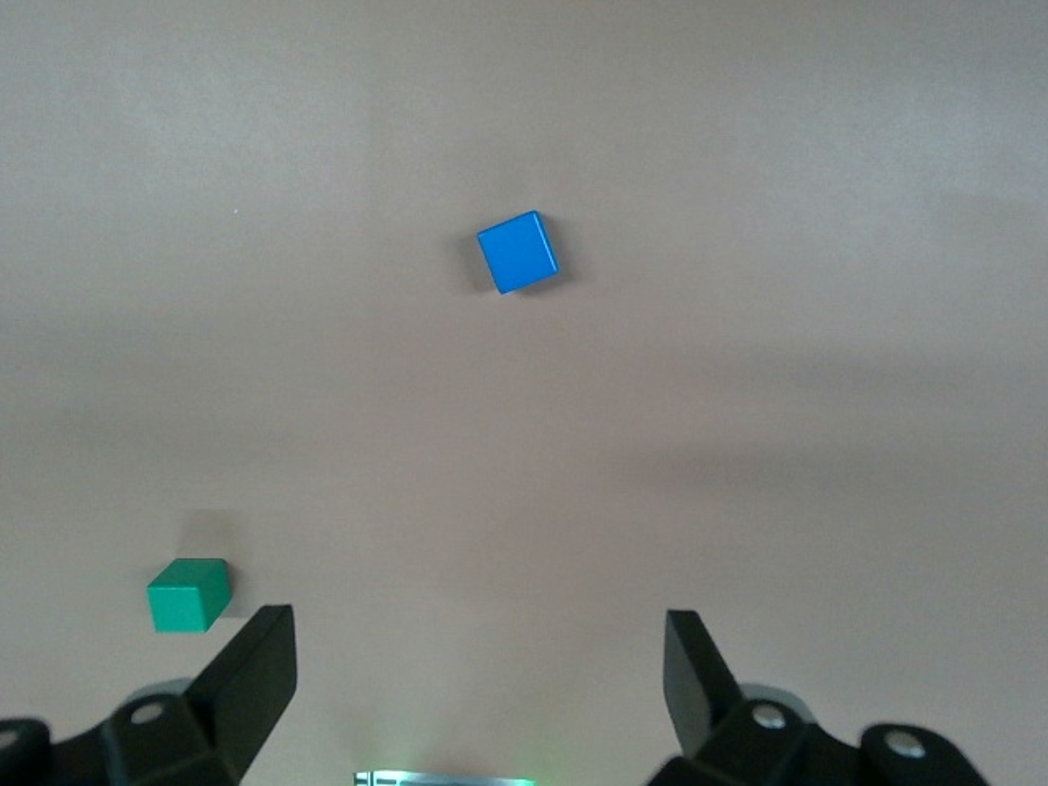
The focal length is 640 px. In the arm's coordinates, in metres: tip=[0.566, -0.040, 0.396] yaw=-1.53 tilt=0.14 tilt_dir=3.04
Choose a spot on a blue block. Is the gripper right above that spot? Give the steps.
Blue block: at (518, 252)
Where the gripper would land: (519, 350)
Offset right in the image ~ 0.002 m
Offset up in the image ~ 0.083 m
Image right, in the arm's axes = (cos(yaw), sin(yaw)) = (cos(-1.53), sin(-1.53)) = (0.041, -0.999)
Image up, in the arm's axes = (-sin(yaw), cos(yaw)) = (0.999, 0.041)
Move = offset right * image right + offset up * image up = 0.002 * (0.041, -0.999) + 0.083 * (0.999, 0.041) = (0.083, 0.001) m
New position = tip + move = (0.566, -0.040) + (0.083, 0.001) = (0.649, -0.039) m
Distance to move = sqrt(0.083**2 + 0.001**2) = 0.083 m
Lined up (within 0.02 m)? 0.083 >= 0.02, so no
